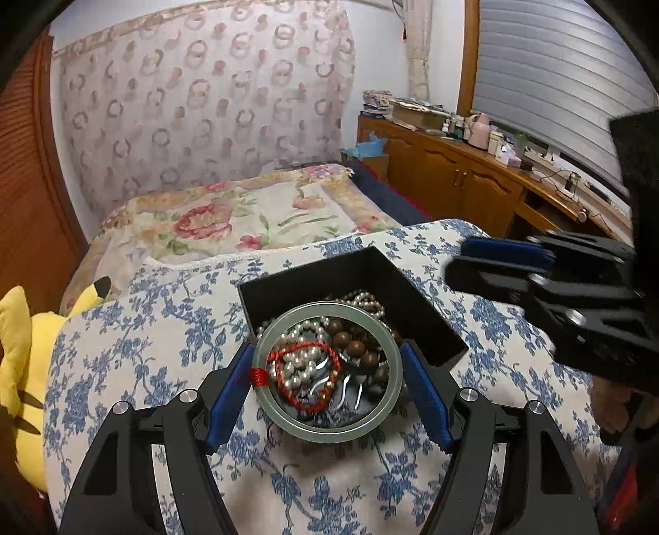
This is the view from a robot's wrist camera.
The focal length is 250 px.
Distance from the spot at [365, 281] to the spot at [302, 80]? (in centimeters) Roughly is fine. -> Approximately 196 cm
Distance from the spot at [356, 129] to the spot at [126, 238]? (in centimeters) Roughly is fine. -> Approximately 198 cm
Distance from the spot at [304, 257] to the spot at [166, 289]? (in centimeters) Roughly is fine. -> Approximately 17 cm
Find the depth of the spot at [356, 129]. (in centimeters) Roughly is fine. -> Approximately 196 cm
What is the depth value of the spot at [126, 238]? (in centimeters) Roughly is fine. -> Approximately 77 cm
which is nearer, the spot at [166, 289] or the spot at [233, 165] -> The spot at [166, 289]
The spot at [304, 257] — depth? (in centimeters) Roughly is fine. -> Approximately 30 cm
